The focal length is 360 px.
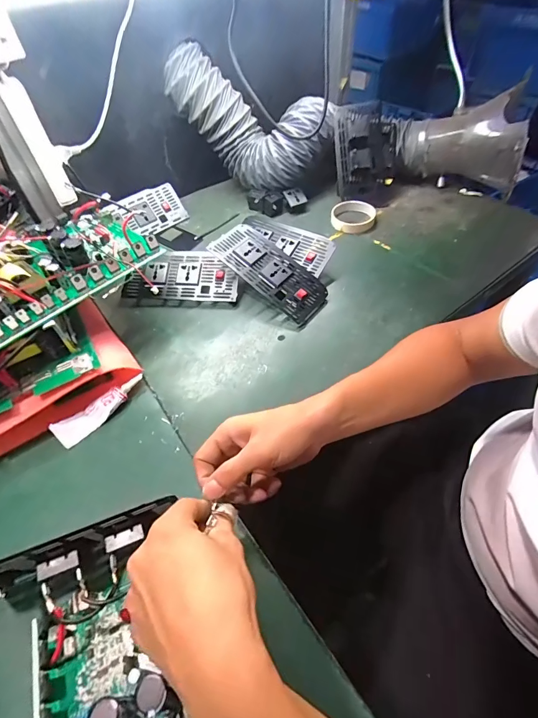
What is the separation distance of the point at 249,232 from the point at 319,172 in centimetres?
22.8

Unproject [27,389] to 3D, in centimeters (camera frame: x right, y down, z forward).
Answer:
(-28.7, 3.7, 42.5)

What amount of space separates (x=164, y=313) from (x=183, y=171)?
0.39 metres

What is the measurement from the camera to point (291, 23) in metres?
0.62

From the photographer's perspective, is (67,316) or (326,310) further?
(326,310)

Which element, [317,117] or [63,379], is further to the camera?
[317,117]

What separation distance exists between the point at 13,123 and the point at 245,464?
0.59 metres

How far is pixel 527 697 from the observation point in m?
0.44

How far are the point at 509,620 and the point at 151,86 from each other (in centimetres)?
94.6

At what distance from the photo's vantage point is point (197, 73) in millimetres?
640

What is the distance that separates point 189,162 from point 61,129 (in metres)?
0.24

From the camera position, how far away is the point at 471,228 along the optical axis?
66.4 centimetres

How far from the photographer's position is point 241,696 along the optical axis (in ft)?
0.59

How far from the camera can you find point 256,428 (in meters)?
0.32

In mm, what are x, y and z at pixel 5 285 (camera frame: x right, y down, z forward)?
(-301, -84, 410)

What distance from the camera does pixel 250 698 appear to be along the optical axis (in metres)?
0.18

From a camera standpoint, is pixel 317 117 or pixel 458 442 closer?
pixel 458 442

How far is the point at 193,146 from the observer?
742 millimetres

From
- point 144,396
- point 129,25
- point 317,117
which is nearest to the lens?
point 144,396

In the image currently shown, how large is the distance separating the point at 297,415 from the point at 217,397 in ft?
0.57

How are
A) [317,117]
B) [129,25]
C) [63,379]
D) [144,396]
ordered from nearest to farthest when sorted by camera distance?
[63,379] < [144,396] < [129,25] < [317,117]

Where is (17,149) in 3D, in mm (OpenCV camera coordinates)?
(-381, -316, 542)

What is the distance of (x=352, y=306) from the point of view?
22.25 inches
